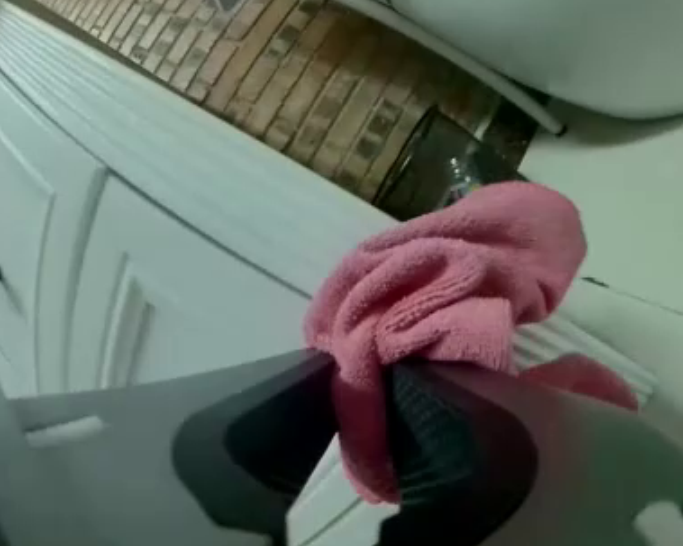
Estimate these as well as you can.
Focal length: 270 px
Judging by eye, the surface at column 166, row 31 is 476 millimeters from the camera.
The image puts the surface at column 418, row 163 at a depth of 566 millimeters.
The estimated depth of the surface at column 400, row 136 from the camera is 560 millimeters.
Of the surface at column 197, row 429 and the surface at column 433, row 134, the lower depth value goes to the surface at column 197, row 429.
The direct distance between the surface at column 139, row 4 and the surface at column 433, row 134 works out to 911 millimeters.
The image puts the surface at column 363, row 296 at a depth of 103 millimeters.
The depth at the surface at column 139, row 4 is 442 millimeters.
